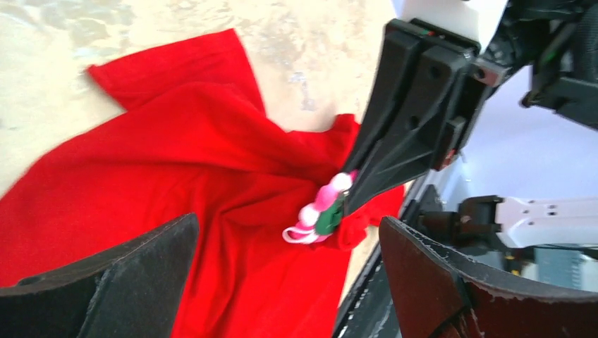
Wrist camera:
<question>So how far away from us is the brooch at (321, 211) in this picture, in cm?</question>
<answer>21.1 centimetres</answer>
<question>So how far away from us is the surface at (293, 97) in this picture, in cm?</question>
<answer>39.0 centimetres</answer>
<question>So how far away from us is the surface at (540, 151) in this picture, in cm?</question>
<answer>64.7 centimetres</answer>
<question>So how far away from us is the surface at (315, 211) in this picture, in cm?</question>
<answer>21.1 centimetres</answer>
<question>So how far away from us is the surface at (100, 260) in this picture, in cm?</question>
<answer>8.7 centimetres</answer>
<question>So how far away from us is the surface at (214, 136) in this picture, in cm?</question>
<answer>28.8 centimetres</answer>
